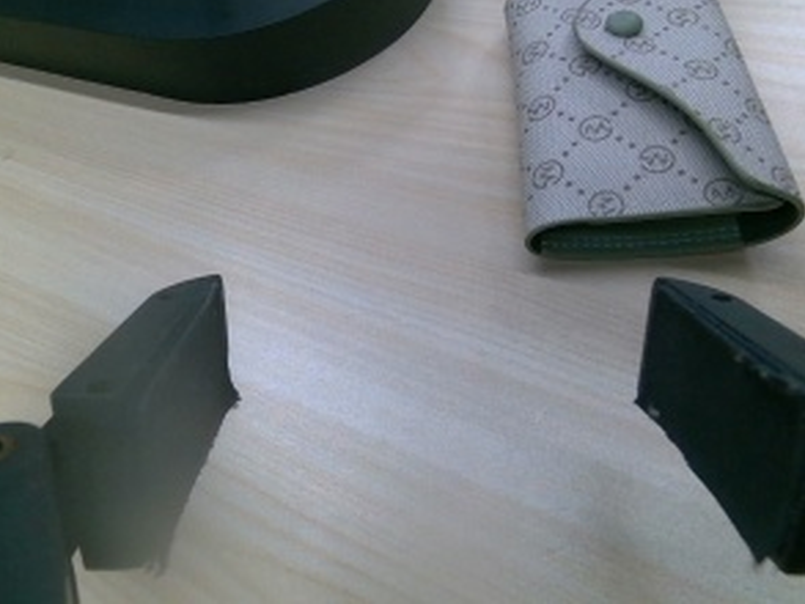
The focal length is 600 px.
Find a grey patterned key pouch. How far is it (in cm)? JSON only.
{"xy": [658, 179], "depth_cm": 14.8}
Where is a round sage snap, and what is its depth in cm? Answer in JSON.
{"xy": [622, 23], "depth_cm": 16.9}
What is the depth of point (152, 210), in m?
0.20
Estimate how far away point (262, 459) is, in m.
0.15
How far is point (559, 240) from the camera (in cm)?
16.0
